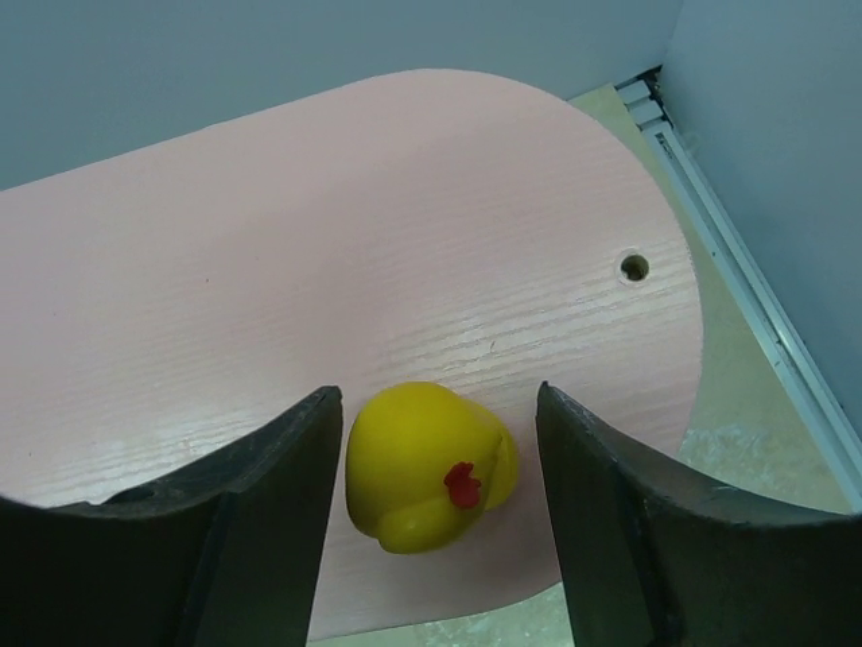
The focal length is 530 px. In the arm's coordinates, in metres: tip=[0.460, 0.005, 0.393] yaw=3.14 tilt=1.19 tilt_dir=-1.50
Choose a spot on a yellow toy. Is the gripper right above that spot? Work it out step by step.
Yellow toy: pixel (433, 458)
Where the gripper would land: (436, 395)
Error right in the image ≈ 0.006 m
Error up in the image ≈ -0.020 m
Image right, in the arm's axes = (cos(yaw), sin(yaw)) = (cos(3.14), sin(3.14)) = (-1.000, 0.002)
Image up, in the arm's axes = (-sin(yaw), cos(yaw)) = (-0.002, -1.000)
Move = error right × image right + error up × image up = 0.006 × (-1.000, 0.002) + (-0.020) × (-0.002, -1.000) = (-0.006, 0.020) m
Target = tip + move = (0.460, 0.005) + (-0.006, 0.020) = (0.454, 0.025) m
Length of the move = √((-0.006)² + 0.020²) = 0.021 m
Lined up (within 0.02 m)? 0.021 ≥ 0.02, so no
